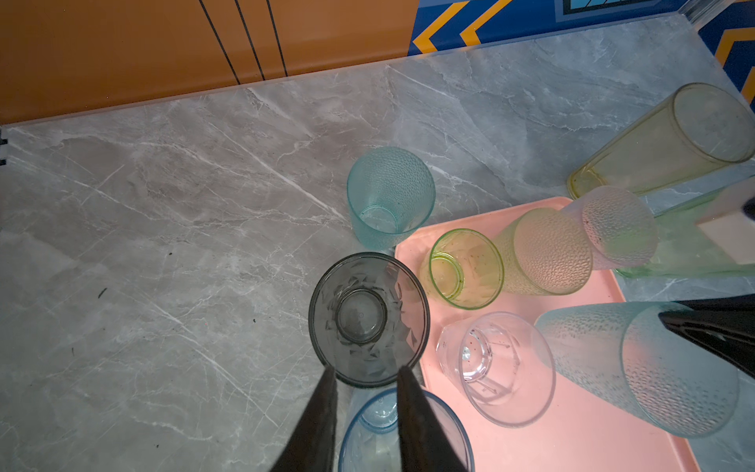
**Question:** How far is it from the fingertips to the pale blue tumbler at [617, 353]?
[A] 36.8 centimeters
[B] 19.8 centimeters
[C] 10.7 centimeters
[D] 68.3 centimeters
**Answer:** [B]

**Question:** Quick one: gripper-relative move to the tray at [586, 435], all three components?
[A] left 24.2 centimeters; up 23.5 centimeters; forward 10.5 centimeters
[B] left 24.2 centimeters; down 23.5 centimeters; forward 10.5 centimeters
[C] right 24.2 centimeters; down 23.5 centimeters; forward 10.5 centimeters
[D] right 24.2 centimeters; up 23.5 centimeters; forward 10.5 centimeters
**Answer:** [C]

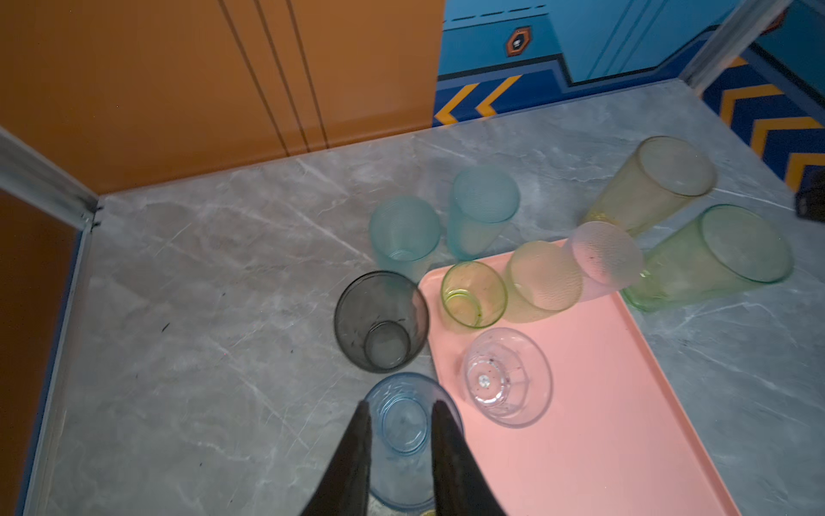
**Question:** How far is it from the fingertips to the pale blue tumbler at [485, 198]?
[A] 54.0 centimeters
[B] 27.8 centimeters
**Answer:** [B]

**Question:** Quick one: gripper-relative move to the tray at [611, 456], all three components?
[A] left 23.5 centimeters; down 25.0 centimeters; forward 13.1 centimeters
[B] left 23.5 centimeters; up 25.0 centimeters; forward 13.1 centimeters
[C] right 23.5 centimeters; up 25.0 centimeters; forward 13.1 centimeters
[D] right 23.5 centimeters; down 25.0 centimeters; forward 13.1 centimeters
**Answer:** [D]

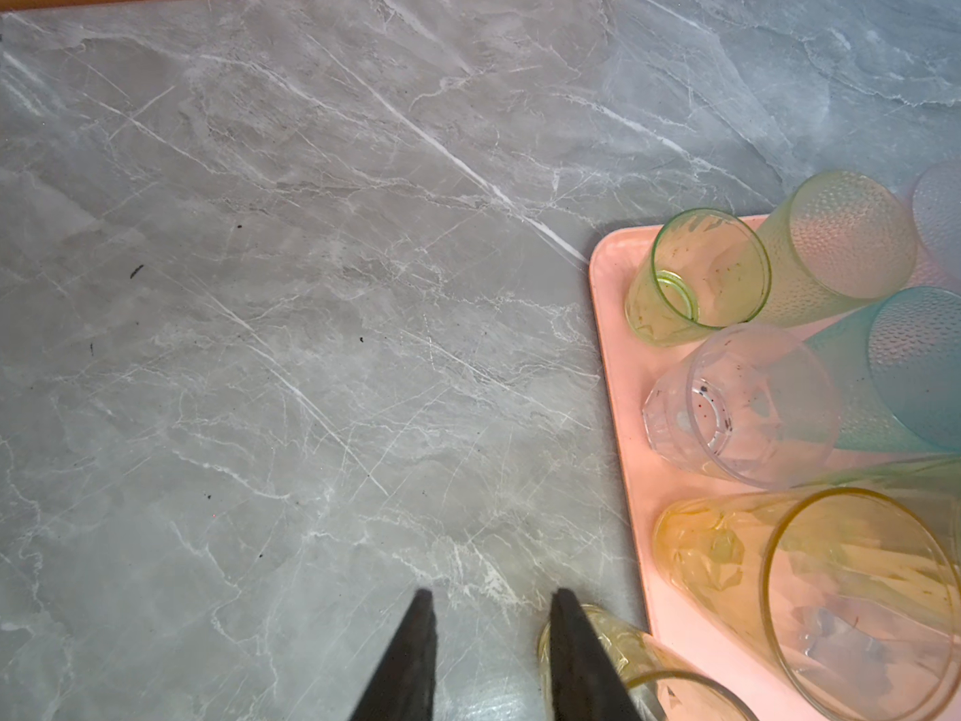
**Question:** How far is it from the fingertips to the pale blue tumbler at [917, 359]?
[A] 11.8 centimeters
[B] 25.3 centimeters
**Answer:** [B]

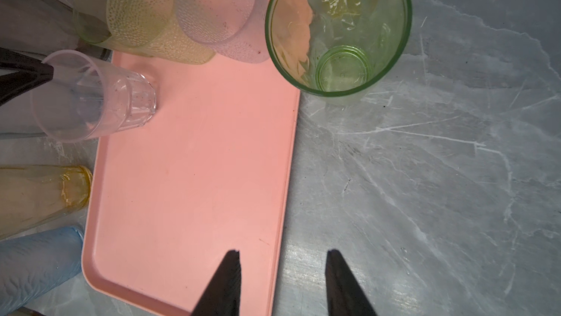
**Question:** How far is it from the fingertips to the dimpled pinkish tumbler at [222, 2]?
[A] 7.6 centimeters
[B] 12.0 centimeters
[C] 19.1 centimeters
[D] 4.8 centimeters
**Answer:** [C]

